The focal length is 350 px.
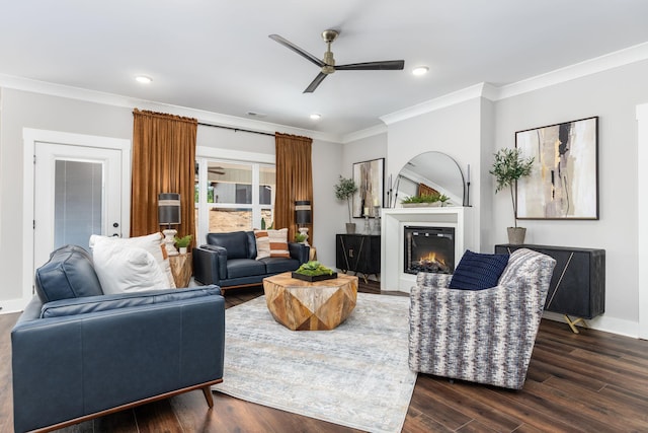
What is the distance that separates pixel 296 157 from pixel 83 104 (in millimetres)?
3112

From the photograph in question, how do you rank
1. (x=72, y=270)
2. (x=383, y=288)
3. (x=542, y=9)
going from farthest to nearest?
1. (x=383, y=288)
2. (x=542, y=9)
3. (x=72, y=270)

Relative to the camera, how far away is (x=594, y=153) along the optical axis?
139 inches

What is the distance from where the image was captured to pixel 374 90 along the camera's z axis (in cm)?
437

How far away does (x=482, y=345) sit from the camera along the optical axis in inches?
86.5

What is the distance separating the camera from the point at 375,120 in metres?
5.67

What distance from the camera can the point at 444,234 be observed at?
15.5 feet

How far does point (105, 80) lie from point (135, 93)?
1.49 feet

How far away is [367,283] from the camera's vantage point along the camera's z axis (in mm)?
5715

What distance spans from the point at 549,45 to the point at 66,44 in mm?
4460

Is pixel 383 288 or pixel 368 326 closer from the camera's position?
pixel 368 326

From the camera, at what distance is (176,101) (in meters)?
4.86

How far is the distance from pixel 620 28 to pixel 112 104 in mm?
5515

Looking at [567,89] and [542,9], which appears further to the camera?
[567,89]

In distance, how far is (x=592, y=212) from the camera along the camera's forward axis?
11.6ft

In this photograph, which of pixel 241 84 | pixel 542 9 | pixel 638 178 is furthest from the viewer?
pixel 241 84

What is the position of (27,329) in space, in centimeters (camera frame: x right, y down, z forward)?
(-122, 46, 145)

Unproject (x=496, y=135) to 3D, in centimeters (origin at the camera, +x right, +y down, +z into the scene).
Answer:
(217, -102, 441)

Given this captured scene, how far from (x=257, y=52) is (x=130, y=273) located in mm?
2369

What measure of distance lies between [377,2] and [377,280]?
4.22m

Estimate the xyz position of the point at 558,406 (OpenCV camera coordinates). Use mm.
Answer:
(1357, 1097, 2035)

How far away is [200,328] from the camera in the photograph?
1.83 meters

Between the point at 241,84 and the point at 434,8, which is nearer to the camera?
the point at 434,8
